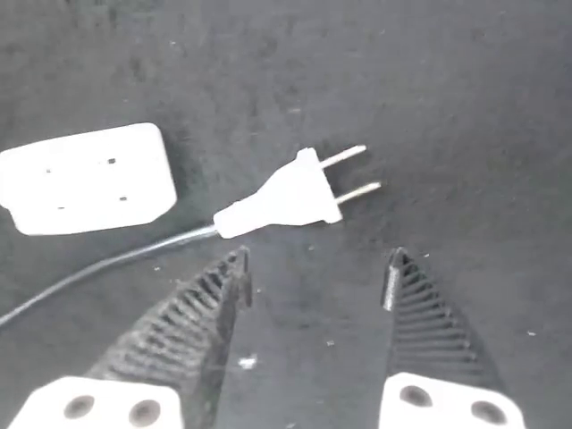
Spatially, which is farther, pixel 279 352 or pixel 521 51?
pixel 279 352

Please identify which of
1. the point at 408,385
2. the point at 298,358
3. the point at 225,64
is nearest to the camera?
the point at 408,385

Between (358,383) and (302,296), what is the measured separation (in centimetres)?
4.1

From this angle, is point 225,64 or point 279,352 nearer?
point 225,64

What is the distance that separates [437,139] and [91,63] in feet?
0.373

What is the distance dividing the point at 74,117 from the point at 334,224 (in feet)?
0.311

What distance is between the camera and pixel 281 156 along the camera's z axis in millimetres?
134

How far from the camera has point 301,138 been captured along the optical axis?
132 millimetres

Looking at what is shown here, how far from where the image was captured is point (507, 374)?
0.482 ft

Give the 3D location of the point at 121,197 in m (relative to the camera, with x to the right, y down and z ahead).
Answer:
(-0.051, -0.004, 0.130)

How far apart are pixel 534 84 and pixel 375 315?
8.9 cm

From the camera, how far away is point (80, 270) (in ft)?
0.498

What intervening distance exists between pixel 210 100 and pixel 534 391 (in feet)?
0.506

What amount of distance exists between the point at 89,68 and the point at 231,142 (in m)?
0.051

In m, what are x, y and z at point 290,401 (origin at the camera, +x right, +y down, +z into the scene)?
(0.004, 0.075, 0.158)

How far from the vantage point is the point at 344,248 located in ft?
0.460

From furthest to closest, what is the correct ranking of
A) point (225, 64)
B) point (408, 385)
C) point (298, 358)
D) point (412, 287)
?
point (298, 358)
point (225, 64)
point (412, 287)
point (408, 385)

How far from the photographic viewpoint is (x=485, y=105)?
0.125 m

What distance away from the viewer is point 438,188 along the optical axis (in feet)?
0.434

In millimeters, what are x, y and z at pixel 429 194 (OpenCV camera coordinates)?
(49, -5, 133)

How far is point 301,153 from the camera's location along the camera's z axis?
0.132 meters

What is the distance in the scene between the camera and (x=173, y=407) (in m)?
0.075

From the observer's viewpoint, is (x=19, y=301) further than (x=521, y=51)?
Yes
